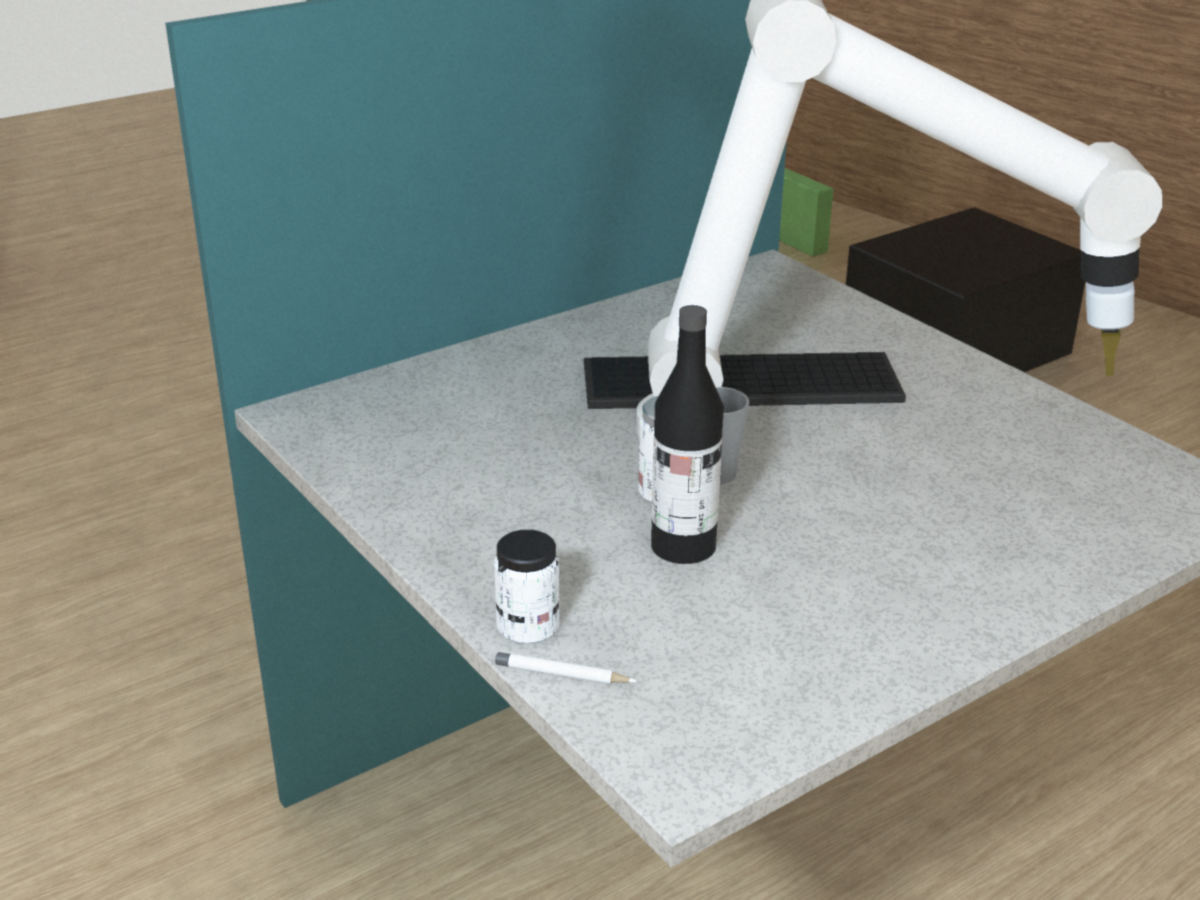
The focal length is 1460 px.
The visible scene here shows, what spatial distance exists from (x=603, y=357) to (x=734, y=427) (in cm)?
36.3

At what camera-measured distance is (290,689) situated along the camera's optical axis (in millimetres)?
2240

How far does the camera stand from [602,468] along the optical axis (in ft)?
6.055

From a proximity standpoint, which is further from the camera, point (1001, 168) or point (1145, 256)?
point (1145, 256)

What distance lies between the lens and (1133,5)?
12.228 ft

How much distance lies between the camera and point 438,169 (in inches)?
78.66

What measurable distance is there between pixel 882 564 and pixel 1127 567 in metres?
0.279

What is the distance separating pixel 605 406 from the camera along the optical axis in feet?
6.476

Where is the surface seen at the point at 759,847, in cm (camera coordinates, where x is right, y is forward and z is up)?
(24.8, 227.2, -61.9)

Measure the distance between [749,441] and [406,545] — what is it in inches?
19.07

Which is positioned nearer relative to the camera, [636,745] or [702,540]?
[636,745]

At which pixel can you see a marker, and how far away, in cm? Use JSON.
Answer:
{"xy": [560, 668], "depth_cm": 148.9}

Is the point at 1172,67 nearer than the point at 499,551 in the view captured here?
No

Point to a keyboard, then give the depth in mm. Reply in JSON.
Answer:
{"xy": [759, 379], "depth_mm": 2019}

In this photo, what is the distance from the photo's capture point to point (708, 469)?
5.282 ft

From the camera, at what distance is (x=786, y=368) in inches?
80.51

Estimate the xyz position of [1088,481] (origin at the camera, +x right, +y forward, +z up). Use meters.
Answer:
(0.610, 1.825, -0.039)

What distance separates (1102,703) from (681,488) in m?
1.303

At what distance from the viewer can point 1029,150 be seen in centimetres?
170.4
